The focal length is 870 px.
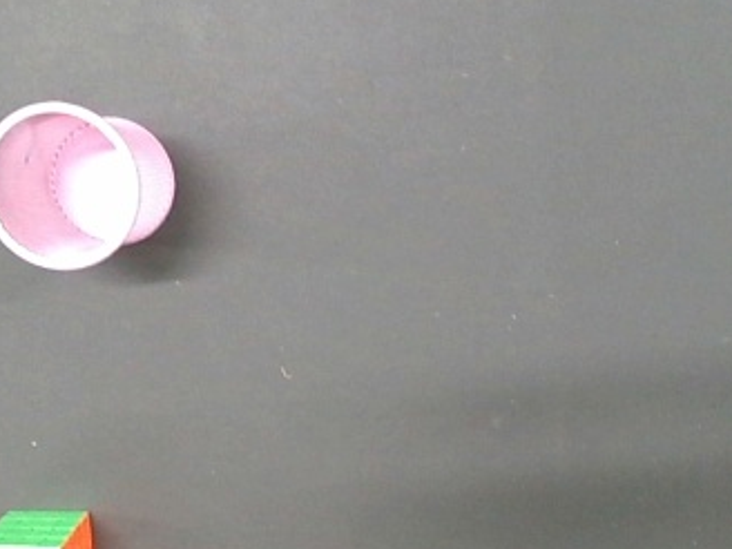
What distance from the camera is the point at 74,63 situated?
557mm

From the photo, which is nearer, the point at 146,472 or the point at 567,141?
the point at 567,141

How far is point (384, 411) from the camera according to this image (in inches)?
22.84

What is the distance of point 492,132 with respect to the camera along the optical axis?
21.88 inches

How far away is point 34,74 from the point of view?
1.833ft

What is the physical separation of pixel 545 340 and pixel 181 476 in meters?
0.265

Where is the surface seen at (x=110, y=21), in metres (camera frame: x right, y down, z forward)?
(-0.161, -0.158, 0.553)

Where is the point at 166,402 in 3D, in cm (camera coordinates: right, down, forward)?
(-13.7, 8.8, 58.4)

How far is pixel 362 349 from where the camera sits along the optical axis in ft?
1.888

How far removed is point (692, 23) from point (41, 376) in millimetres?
477

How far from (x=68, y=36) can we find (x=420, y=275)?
0.887 ft

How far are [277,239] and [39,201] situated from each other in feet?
0.489

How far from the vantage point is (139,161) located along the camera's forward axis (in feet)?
1.633

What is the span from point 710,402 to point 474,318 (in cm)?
16.7

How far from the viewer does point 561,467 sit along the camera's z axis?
0.581 meters

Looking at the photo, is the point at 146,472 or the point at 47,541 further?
the point at 146,472

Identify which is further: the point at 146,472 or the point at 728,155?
the point at 146,472

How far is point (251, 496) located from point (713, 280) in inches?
13.36

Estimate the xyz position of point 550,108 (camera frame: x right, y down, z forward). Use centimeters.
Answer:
(11.4, -10.2, 55.2)

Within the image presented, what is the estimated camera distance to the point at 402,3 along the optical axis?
54.7cm

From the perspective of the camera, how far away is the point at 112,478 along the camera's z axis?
0.592 metres
